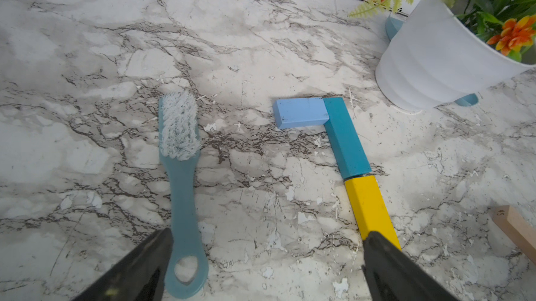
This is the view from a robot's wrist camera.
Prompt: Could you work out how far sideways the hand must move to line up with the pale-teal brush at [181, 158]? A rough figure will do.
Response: Left: 7 cm.

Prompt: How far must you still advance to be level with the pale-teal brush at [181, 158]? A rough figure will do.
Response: Approx. 8 cm.

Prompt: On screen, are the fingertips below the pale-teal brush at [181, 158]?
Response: Yes.

